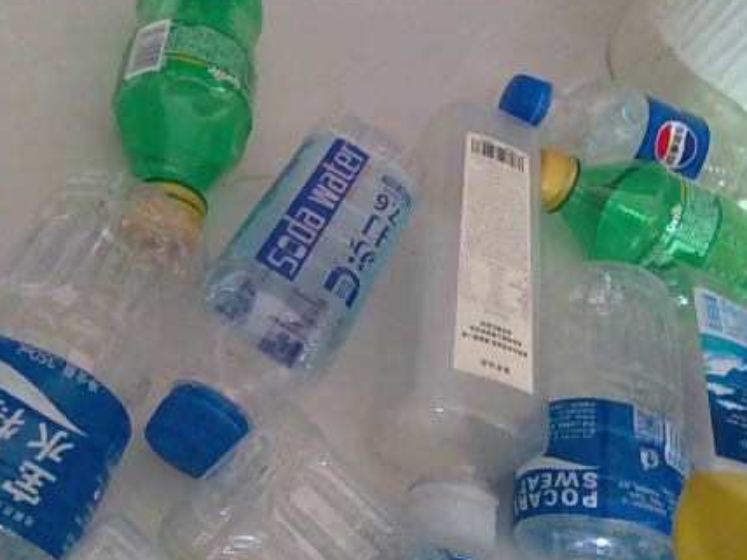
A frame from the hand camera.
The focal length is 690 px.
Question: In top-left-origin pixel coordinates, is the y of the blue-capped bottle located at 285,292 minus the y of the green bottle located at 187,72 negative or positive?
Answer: Positive

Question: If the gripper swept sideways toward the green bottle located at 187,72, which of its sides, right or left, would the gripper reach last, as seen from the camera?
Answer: Left

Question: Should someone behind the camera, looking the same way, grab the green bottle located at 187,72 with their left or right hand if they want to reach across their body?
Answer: Right

